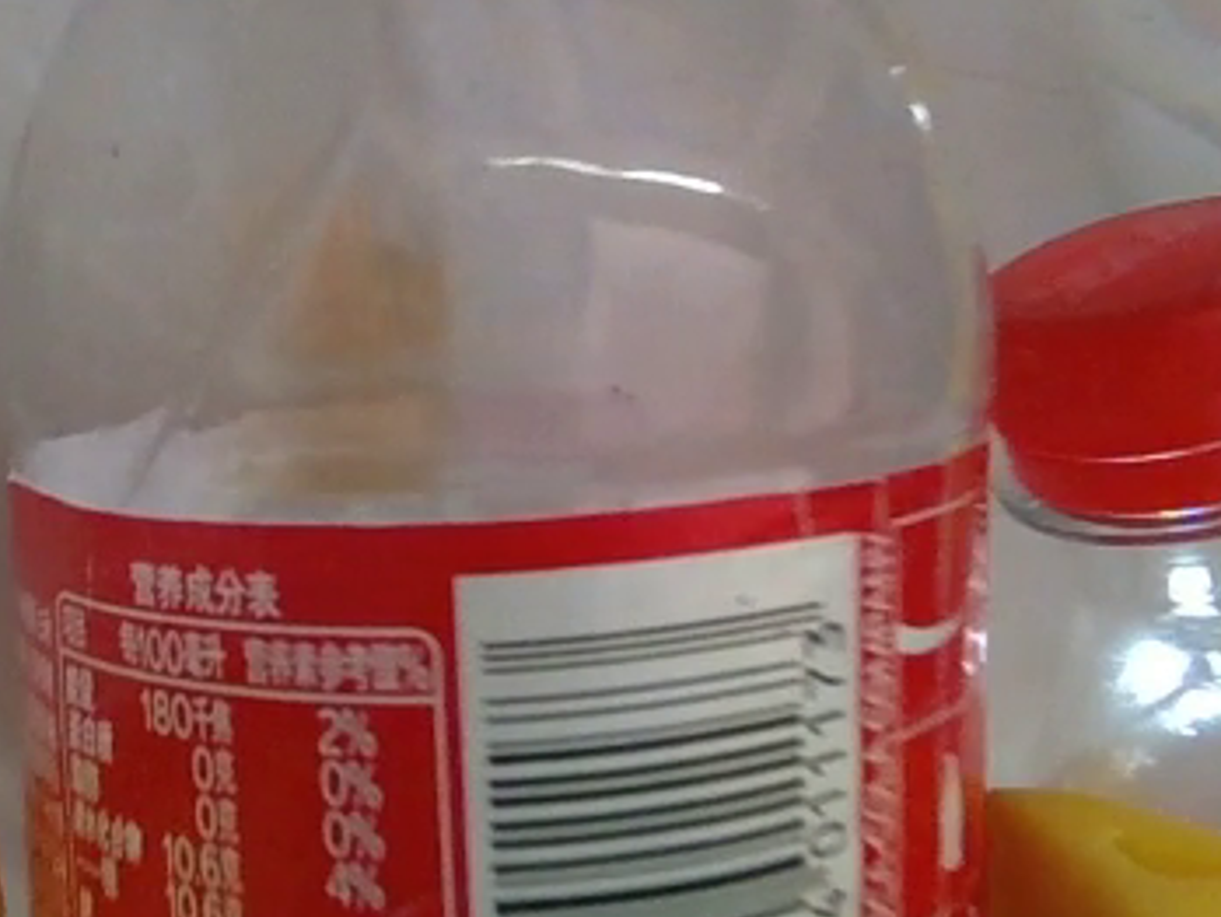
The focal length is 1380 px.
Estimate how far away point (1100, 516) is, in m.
0.111
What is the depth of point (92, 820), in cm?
7.0
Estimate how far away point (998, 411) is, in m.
0.117
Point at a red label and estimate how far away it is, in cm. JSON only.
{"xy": [491, 845], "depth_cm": 6.2}
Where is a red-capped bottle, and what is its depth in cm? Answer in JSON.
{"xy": [1180, 358], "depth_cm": 10.4}
